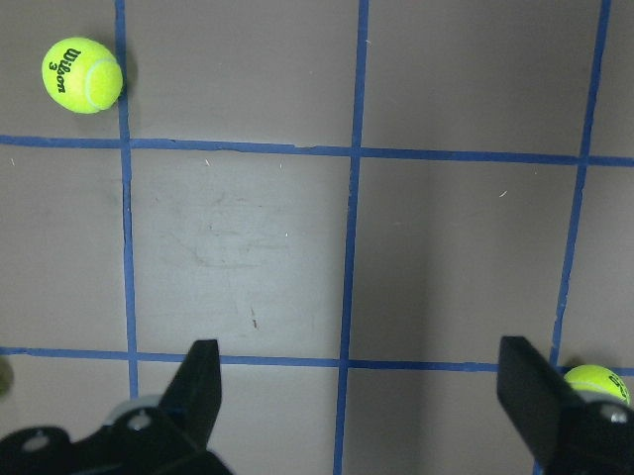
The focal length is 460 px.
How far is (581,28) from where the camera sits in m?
0.461

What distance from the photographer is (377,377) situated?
0.531 metres

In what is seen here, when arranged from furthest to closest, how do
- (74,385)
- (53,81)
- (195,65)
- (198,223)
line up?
(74,385) → (198,223) → (195,65) → (53,81)

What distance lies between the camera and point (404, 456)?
0.552 m

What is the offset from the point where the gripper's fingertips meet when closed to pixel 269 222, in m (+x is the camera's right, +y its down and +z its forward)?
(-0.070, -0.053, 0.336)

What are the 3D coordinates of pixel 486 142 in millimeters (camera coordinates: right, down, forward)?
(168, -97, 482)

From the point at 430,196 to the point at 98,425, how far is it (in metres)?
0.462

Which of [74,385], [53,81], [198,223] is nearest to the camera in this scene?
[53,81]

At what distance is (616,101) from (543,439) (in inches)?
18.74

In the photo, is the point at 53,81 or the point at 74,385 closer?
the point at 53,81

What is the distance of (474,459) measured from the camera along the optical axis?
55.3 centimetres

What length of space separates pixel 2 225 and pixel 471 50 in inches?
20.53

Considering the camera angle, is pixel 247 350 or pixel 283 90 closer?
pixel 283 90

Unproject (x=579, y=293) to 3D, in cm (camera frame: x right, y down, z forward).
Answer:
(28.2, 6.4, 51.4)

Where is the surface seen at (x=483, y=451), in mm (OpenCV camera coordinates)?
(189, 258, 552)

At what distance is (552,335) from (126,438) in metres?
0.528

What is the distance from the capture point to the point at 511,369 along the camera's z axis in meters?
0.134

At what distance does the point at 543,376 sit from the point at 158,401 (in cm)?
9.5

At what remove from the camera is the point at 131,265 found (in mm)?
503

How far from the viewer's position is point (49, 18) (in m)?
0.454

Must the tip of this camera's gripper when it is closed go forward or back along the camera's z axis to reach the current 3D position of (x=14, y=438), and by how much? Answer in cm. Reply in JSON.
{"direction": "back", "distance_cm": 6.7}

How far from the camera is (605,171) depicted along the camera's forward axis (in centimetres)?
48.9

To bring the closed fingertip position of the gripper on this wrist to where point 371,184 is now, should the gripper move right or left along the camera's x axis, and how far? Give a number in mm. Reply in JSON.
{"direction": "right", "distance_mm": 38}

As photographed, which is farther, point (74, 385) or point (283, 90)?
point (74, 385)

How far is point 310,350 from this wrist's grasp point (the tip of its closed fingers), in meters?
0.377

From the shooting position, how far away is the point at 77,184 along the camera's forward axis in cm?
48.5

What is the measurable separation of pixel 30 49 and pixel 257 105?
9.10 inches
